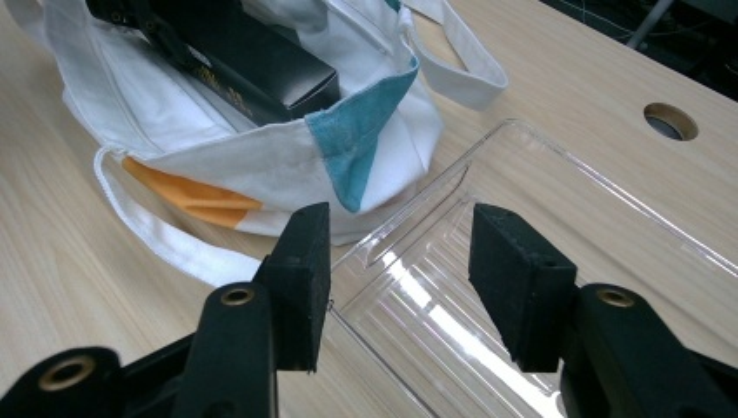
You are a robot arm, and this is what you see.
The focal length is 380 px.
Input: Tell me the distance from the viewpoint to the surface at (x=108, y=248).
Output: 23.9 centimetres.
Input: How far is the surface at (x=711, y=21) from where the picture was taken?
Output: 144.8 centimetres.
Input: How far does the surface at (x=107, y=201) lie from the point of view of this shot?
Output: 25.7 centimetres.
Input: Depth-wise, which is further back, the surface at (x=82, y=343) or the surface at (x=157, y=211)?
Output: The surface at (x=157, y=211).
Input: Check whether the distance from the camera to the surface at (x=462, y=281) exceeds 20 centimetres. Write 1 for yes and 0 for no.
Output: 1
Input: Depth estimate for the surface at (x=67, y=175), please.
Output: 26.6 centimetres.
